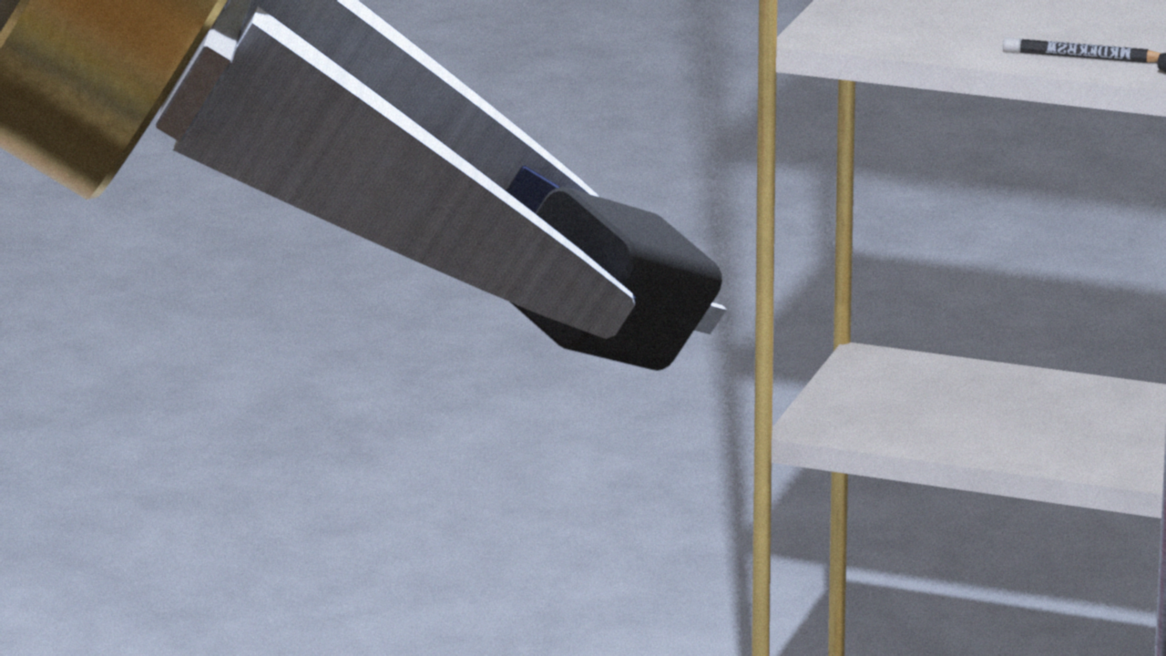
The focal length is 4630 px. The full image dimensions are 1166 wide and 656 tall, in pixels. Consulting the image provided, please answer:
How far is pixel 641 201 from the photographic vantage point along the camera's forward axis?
12.684 ft

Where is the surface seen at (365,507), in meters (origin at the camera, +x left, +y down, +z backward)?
(0.155, 0.128, -3.301)

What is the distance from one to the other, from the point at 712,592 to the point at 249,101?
90.83 inches

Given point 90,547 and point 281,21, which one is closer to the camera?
point 281,21

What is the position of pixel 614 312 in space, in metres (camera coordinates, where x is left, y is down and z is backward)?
(-0.006, -0.003, -0.900)

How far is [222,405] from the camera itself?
347.1 cm

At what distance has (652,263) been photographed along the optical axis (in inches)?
35.75

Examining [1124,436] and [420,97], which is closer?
[420,97]

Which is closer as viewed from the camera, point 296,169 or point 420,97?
point 296,169

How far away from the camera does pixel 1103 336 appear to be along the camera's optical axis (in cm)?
358.9

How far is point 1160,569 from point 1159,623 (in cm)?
1.6

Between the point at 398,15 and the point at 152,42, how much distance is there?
136.20 inches

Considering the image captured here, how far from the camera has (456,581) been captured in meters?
3.186

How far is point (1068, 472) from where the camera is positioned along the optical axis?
2.712 meters

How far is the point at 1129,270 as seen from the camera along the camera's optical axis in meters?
3.718

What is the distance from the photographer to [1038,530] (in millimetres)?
3259

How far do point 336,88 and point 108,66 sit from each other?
43 millimetres
